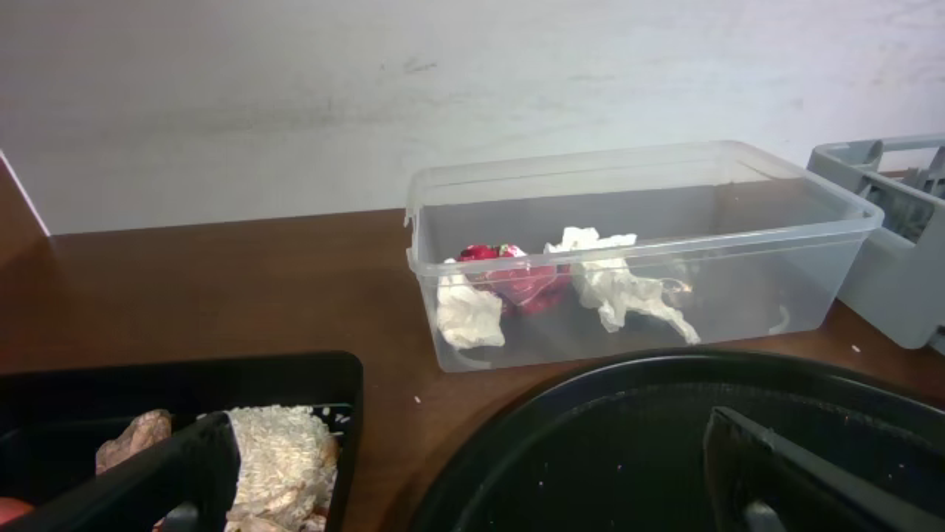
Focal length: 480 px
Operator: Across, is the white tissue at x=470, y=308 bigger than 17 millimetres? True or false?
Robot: true
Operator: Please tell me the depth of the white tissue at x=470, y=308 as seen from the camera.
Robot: 314 millimetres
